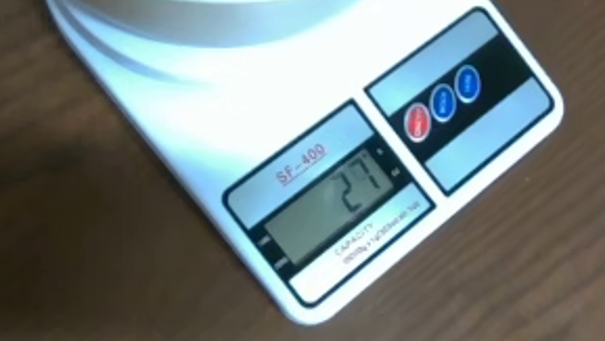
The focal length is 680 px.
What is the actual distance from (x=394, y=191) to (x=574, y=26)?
0.13m

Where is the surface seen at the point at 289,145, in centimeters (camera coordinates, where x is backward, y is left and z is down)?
(-27.1, 0.5, -0.9)

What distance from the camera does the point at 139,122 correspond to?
26.8cm

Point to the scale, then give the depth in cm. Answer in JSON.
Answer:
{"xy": [275, 103], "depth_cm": 27.6}

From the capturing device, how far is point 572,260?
0.29 m

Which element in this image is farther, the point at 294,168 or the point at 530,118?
the point at 530,118

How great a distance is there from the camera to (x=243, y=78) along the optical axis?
0.891ft

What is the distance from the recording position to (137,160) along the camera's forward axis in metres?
0.29

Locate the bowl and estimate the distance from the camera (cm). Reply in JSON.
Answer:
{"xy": [212, 15], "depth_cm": 20.7}

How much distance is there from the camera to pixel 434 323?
0.28m

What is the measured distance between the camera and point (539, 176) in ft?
0.99

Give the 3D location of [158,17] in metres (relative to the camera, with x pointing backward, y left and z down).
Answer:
(-0.211, 0.044, -0.046)

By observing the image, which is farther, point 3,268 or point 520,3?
point 520,3

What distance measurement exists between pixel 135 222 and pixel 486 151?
14.9cm

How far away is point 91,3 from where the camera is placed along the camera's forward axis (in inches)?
8.58

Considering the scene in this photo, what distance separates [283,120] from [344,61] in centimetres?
3.7

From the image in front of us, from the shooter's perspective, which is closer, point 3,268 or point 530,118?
point 3,268

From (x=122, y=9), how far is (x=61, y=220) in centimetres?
10.4

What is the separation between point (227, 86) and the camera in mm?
273
